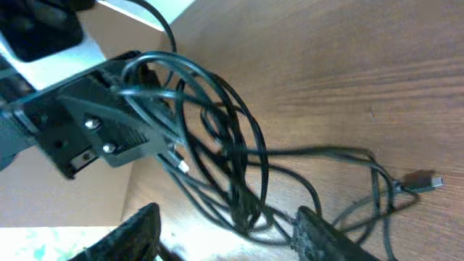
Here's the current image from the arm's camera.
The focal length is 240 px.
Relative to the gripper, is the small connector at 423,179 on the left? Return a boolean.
False

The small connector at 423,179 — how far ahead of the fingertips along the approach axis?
Approximately 9.9 centimetres.

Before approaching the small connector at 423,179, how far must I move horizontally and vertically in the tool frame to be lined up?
Right: 17.0 centimetres, down: 5.5 centimetres.

